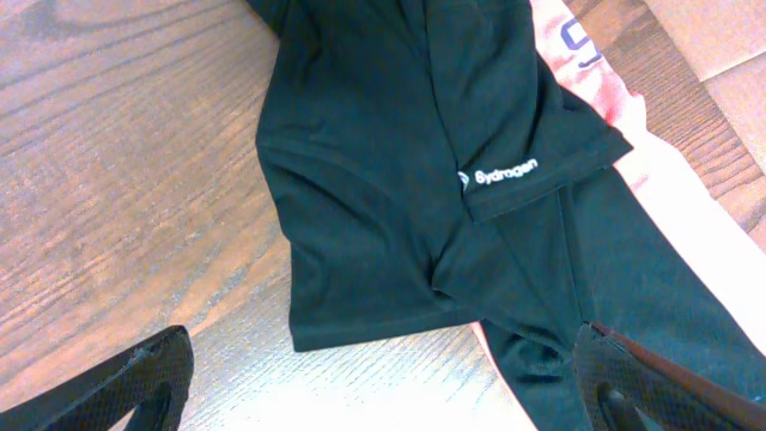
From the jaws, how far left or right is the pink-red garment located at (724, 258)?
Answer: right 0.298 m
Determine the left-right offset of the small white logo located at (500, 174) from the fingertips.
Answer: right 0.093 m
Along the gripper's pointing direction, how far is the fingertip plane from the small white logo located at (500, 174)?
Answer: 0.217 m
Would the pink-red garment located at (724, 258) remain out ahead of the end effector after it moves 0.35 m forward? (yes/no)
Answer: no
